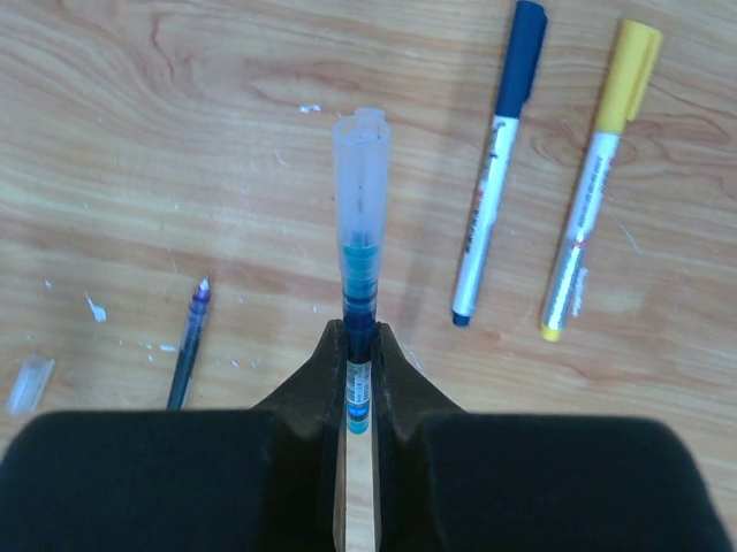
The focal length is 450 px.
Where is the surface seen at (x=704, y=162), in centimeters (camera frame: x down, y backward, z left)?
(-4.8, -19.4, -14.9)

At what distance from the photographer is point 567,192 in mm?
203

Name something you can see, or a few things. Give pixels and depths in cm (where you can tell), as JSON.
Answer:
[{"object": "yellow-capped pen", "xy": [593, 183], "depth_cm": 19.2}, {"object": "small clear cap", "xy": [30, 384]}, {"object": "blue-capped white pen", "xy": [494, 171], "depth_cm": 19.2}, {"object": "teal-blue pen", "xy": [359, 260], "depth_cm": 10.7}]

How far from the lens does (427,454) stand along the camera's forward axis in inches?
1.52

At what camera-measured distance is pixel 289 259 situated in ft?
0.732

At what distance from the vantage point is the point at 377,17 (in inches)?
7.07

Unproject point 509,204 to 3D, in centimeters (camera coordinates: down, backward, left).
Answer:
(-3.2, -20.6, -6.7)

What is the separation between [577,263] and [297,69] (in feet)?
0.499

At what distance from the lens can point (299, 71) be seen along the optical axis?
0.189 meters

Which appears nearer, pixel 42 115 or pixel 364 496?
pixel 42 115

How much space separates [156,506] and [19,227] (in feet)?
0.839

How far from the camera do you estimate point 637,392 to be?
0.796ft

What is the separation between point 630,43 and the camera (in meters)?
0.171

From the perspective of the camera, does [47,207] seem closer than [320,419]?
No

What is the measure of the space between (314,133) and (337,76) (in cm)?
2.6

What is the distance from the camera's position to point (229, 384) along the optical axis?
0.255m

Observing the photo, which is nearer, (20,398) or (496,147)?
(496,147)

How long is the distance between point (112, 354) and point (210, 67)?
0.167m
